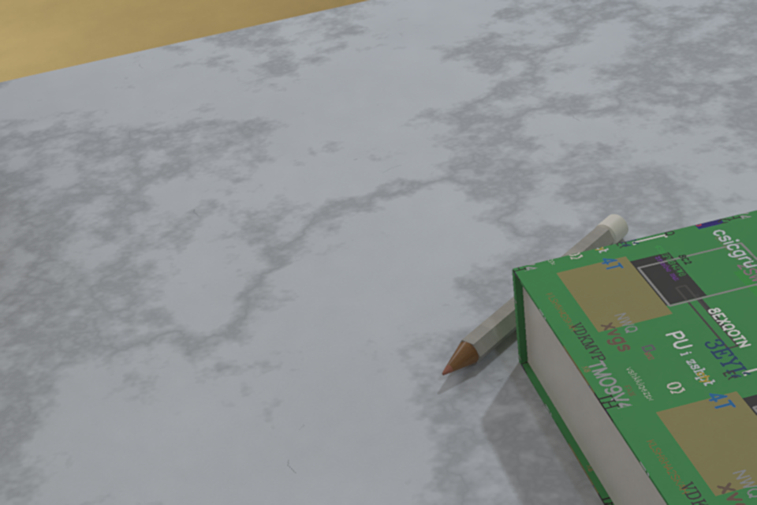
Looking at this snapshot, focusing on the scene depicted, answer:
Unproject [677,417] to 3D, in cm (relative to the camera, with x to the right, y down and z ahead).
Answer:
(6.8, 3.8, 29.3)

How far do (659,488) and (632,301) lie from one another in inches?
2.78

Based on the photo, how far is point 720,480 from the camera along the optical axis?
0.899 feet

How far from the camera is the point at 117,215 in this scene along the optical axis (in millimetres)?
475

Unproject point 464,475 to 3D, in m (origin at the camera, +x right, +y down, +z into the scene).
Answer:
(0.022, 0.058, 0.333)

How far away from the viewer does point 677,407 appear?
296 mm

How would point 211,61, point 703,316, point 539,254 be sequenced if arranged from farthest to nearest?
point 211,61 → point 539,254 → point 703,316

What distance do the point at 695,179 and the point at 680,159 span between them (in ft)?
0.051

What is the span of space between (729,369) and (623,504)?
41 millimetres

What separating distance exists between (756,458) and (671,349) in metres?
0.043

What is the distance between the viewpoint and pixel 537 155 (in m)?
0.476

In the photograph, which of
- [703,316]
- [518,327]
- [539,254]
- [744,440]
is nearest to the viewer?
[744,440]

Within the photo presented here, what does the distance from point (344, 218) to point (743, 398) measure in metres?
0.190

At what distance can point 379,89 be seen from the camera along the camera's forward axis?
0.543m

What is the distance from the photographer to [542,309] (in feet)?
1.100

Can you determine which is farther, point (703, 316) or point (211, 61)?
point (211, 61)

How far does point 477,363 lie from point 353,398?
3.8 centimetres

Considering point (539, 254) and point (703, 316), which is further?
point (539, 254)

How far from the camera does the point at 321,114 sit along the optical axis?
528 millimetres

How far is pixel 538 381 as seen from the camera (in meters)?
0.361

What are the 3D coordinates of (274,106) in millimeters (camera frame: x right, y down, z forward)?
(-44, -62, 541)

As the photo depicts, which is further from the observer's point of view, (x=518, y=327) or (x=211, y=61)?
(x=211, y=61)

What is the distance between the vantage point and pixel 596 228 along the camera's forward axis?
1.356 feet
